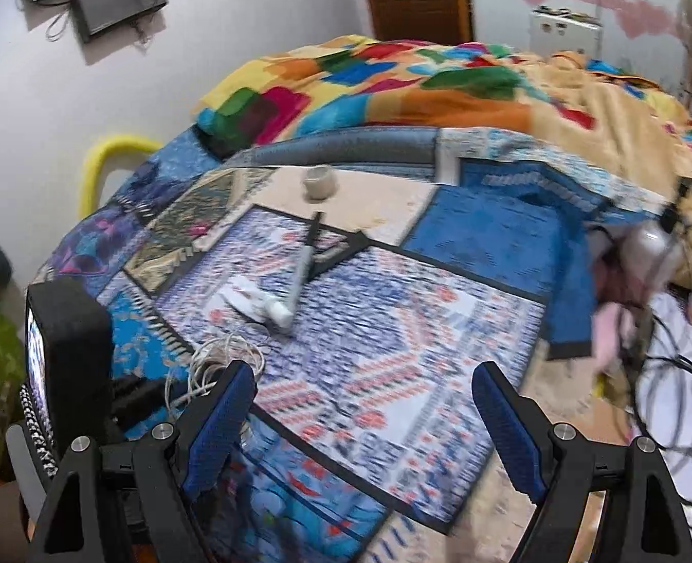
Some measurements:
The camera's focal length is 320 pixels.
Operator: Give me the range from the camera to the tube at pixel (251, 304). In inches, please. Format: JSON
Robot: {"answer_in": 9.7}
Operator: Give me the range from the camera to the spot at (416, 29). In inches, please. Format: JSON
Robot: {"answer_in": 74.1}
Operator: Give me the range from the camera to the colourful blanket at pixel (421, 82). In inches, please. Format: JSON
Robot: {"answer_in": 15.5}
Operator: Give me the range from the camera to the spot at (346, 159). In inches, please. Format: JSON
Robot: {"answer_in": 17.2}
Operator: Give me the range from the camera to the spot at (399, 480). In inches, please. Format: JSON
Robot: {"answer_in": 6.0}
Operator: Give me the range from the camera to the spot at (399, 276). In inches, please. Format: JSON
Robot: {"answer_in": 9.6}
